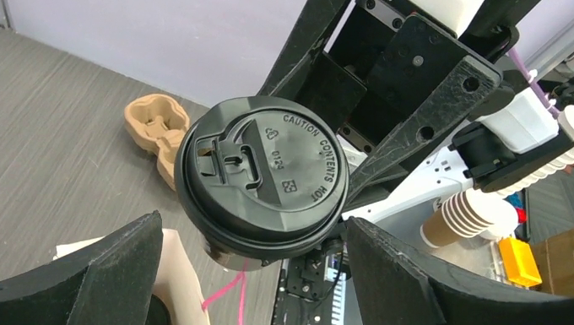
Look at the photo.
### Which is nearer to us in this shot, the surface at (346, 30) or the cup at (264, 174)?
cup at (264, 174)

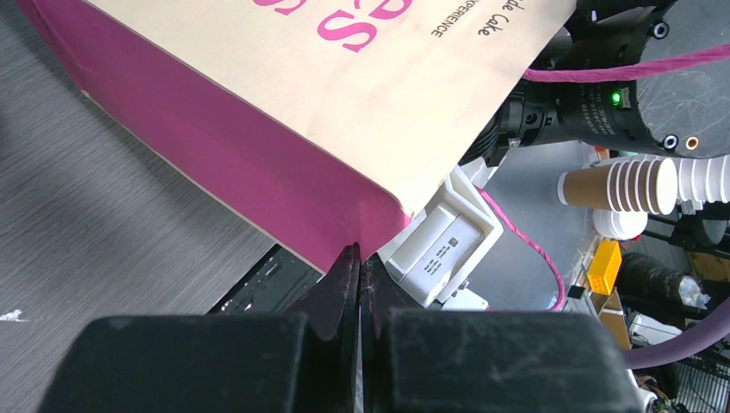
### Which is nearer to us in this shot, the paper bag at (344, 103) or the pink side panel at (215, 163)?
paper bag

